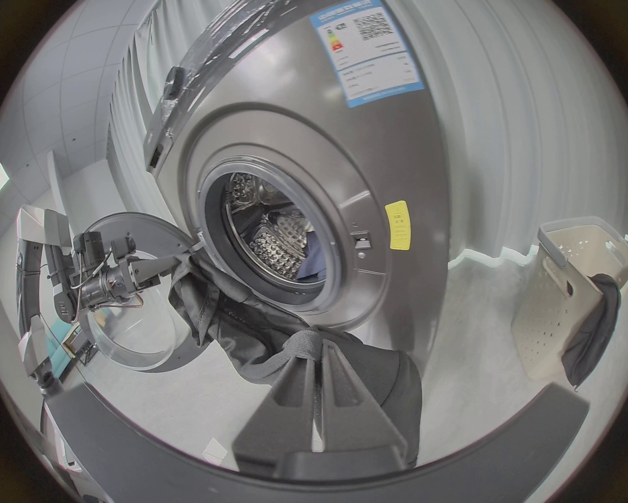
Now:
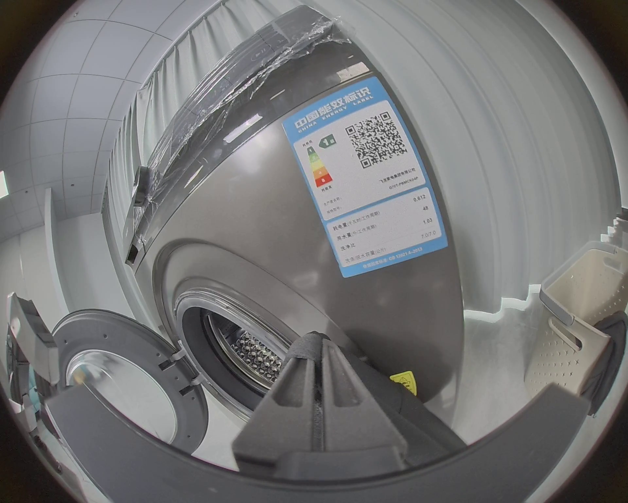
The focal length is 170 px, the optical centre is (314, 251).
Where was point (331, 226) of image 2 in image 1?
[342, 73]
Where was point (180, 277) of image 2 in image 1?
[208, 155]
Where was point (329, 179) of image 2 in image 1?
[341, 46]
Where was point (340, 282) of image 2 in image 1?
[347, 111]
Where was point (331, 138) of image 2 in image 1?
[343, 24]
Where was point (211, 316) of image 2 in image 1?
[229, 208]
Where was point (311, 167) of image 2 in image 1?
[329, 40]
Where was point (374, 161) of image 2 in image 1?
[371, 37]
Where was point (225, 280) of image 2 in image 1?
[252, 138]
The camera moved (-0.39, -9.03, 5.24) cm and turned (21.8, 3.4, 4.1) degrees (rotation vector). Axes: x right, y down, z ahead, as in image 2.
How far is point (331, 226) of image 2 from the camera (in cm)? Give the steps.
In image 1: (342, 73)
Lens distortion: too large to triangulate
Estimated depth: about 10.3 cm
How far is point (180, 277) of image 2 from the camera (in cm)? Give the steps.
In image 1: (208, 155)
Lens distortion: too large to triangulate
Estimated depth: about 20.7 cm
